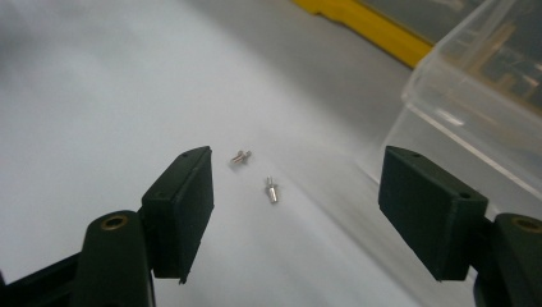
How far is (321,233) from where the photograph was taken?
0.562 ft

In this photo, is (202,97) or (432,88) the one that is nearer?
(432,88)

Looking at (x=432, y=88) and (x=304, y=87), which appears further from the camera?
(x=304, y=87)

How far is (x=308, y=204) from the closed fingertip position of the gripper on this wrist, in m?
0.075

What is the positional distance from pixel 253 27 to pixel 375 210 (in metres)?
0.192

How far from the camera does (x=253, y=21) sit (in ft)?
0.860

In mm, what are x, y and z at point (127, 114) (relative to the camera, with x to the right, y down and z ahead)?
(-114, -31, 220)

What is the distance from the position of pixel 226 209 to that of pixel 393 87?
15.6cm

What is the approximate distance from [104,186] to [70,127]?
65 mm

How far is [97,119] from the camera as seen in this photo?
220mm

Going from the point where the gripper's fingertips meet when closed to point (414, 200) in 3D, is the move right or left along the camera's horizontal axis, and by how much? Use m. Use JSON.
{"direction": "right", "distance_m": 0.034}

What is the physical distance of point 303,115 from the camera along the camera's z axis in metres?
0.211

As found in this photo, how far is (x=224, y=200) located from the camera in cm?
18.4

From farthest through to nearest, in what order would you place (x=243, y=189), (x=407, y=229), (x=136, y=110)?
(x=136, y=110), (x=243, y=189), (x=407, y=229)

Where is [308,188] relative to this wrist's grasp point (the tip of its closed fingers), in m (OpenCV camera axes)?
(0.017, 0.017, 0.073)

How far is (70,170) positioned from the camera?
7.89 inches

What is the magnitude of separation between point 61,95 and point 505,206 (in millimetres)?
339

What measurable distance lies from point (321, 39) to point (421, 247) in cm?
21.0

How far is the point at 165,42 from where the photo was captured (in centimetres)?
25.5

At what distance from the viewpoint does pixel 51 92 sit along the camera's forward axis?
236 mm

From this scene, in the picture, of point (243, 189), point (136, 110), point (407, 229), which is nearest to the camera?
point (407, 229)

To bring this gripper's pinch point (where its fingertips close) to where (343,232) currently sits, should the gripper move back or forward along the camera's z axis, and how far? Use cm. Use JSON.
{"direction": "forward", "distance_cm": 5.9}

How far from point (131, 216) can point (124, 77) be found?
21.1 centimetres

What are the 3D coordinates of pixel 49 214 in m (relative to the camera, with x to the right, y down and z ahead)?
(-0.150, 0.041, 0.186)

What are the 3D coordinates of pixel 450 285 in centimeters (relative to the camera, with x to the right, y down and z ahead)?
(10.1, 7.4, 15.4)

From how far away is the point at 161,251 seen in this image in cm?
7.0

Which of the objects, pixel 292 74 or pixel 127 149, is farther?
pixel 292 74
